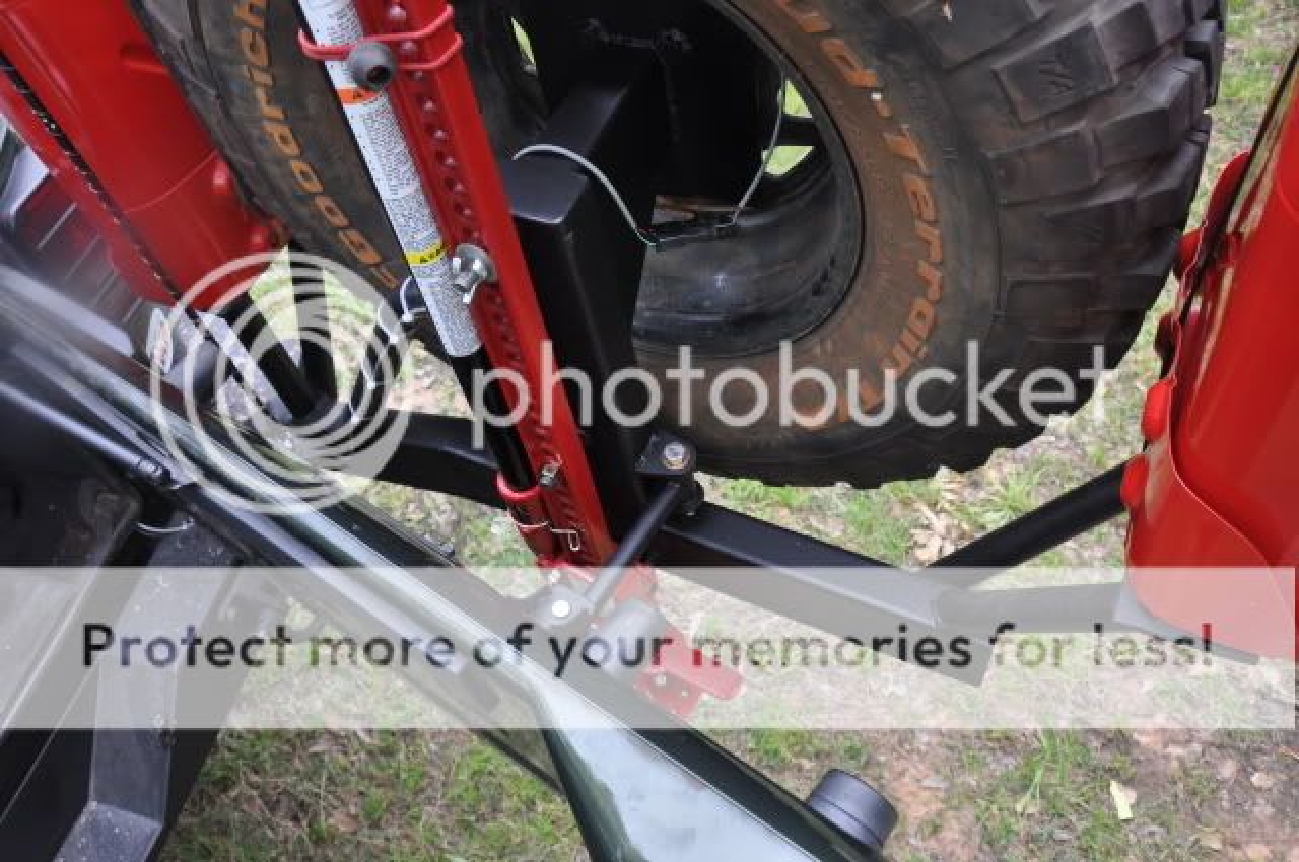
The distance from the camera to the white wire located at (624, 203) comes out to 5.0 feet.
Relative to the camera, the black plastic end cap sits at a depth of 4.6 feet.
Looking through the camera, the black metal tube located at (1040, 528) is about 5.1 feet away.
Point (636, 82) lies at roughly 5.1 feet from the camera.
